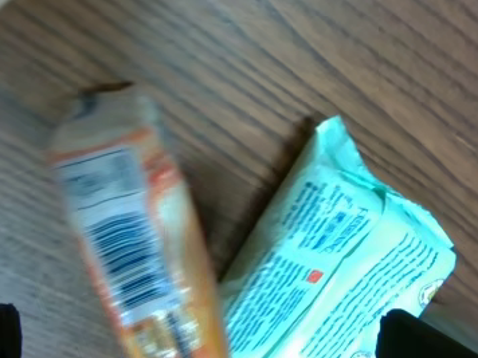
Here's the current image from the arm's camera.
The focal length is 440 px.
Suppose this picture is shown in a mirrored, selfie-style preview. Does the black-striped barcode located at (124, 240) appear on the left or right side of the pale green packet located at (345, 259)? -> right
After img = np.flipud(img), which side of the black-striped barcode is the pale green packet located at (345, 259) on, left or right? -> right
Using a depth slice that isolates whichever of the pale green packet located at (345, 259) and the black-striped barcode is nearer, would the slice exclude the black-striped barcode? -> no
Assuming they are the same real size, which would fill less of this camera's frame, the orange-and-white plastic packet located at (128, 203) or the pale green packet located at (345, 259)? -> the pale green packet
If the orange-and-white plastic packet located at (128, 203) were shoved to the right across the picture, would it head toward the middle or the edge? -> the middle
